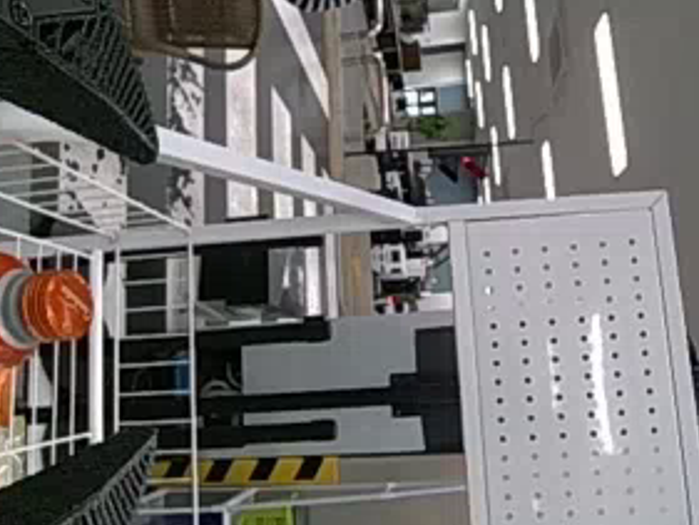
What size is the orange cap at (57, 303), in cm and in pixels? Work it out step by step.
Physical size ≈ 3.5 cm
Edge pixels: (57, 272), (57, 339)
Size in pixels = 339 - 272 = 67 px
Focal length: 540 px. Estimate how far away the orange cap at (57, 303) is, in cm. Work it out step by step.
Distance = focal length · physical size / size in pixels = 540 · 3.5 / 67 = 28.2 cm
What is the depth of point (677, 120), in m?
3.009
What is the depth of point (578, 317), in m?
0.461
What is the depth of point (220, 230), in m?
0.506
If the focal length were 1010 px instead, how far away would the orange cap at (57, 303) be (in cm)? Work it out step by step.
Distance = focal length · physical size / size in pixels = 1010 · 3.5 / 67 = 52.8 cm
